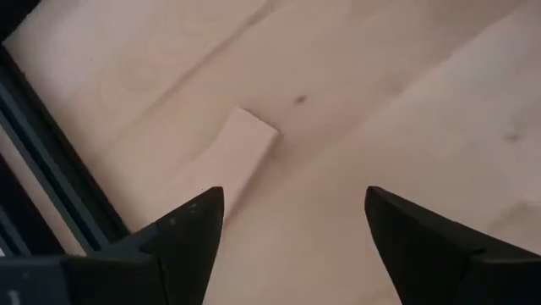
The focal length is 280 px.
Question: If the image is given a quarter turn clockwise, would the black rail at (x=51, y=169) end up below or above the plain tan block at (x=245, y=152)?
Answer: above

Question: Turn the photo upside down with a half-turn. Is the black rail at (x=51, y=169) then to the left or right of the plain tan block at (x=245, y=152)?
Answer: right

